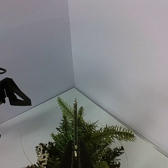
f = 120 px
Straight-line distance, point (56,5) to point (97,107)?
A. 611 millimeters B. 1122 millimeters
A. 611 millimeters
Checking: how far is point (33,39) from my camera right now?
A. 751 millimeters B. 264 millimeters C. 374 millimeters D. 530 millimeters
D. 530 millimeters
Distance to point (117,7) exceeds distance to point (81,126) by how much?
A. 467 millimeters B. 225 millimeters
B. 225 millimeters
